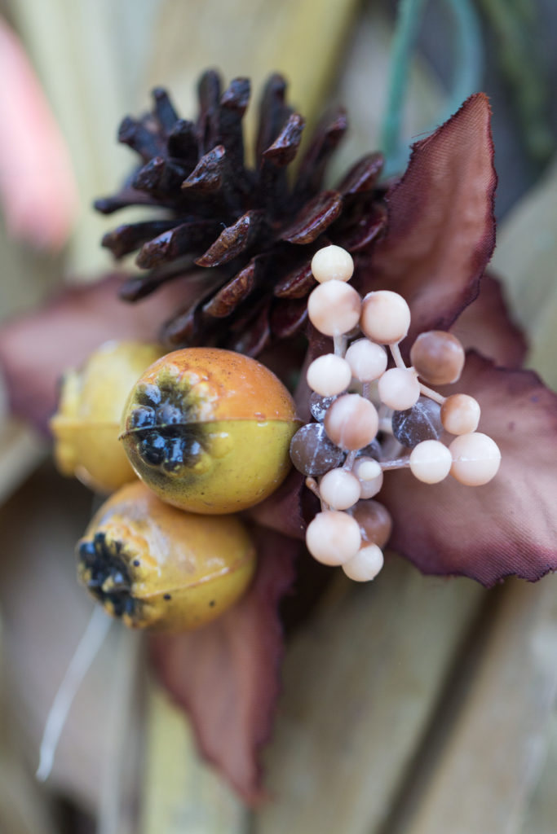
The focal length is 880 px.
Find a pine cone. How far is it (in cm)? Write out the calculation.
Location: (238, 212)
Edge pixels: (215, 343), (273, 75)
Size in pixels = √((273 - 215)² + (343 - 75)²) = 274 px
Real size ≈ 3.8 cm
Depth = focal length · real size / size in pixels = 880 · 3.8 / 274 = 12.2 cm
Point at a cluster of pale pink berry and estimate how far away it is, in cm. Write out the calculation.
Location: (378, 416)
Edge pixels: (346, 251), (376, 574)
Size in pixels = √((376 - 346)² + (574 - 251)²) = 324 px
Real size ≈ 4.0 cm
Depth = focal length · real size / size in pixels = 880 · 4.0 / 324 = 10.9 cm
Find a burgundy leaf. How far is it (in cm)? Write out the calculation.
Location: (233, 669)
Edge pixels: (215, 765), (263, 532)
Size in pixels = √((263 - 215)² + (765 - 532)²) = 238 px
Real size ≈ 3.7 cm
Depth = focal length · real size / size in pixels = 880 · 3.7 / 238 = 13.7 cm
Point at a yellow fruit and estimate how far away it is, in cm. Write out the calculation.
Location: (209, 429)
Edge pixels: (129, 400), (289, 459)
Size in pixels = √((289 - 129)² + (459 - 400)²) = 171 px
Real size ≈ 2.1 cm
Depth = focal length · real size / size in pixels = 880 · 2.1 / 171 = 10.8 cm
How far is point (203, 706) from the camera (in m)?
0.144
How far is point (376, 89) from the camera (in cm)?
17.8
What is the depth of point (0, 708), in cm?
18.0
